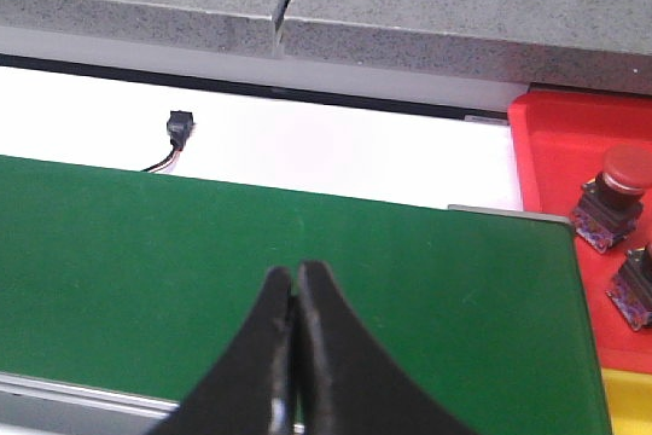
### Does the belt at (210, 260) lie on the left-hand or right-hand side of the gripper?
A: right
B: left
B

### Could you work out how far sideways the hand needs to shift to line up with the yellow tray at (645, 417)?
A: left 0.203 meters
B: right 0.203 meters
B

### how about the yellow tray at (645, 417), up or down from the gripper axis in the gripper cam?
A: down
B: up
A

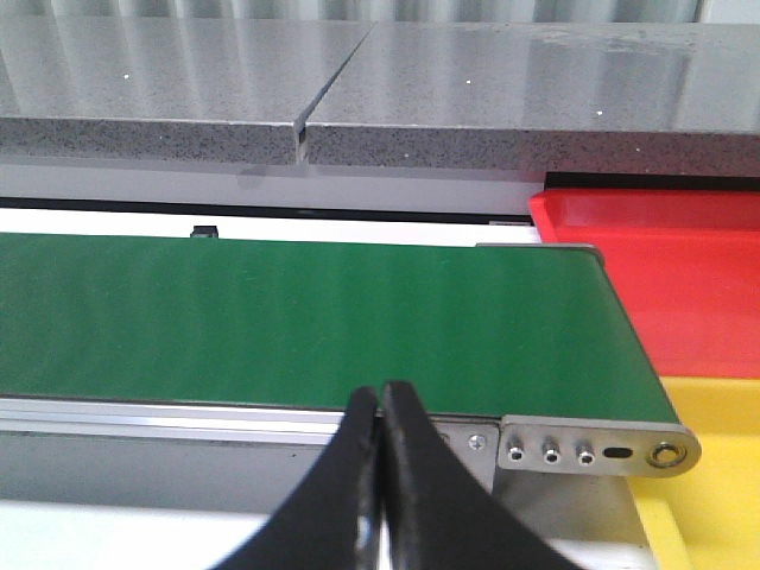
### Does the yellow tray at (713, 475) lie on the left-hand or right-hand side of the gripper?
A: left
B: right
B

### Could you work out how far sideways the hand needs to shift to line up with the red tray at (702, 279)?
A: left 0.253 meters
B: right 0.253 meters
B

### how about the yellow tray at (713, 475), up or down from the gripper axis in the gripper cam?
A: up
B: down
B

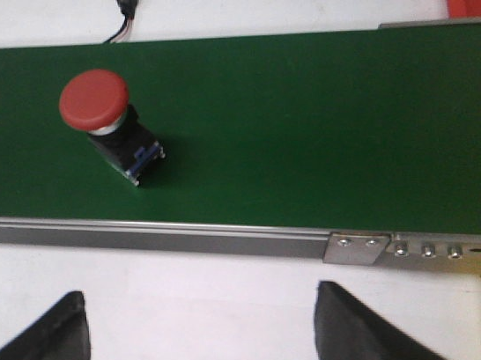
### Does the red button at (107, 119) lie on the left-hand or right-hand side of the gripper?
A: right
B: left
B

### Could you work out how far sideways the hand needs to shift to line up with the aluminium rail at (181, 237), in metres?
Left 0.014 meters.

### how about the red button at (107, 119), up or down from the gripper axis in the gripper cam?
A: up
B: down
A

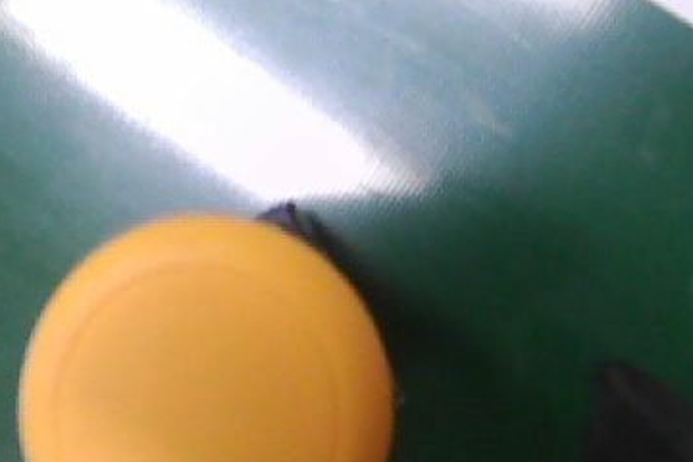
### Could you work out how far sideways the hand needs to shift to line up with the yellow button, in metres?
Left 0.010 meters.

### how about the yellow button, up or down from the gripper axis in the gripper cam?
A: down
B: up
B

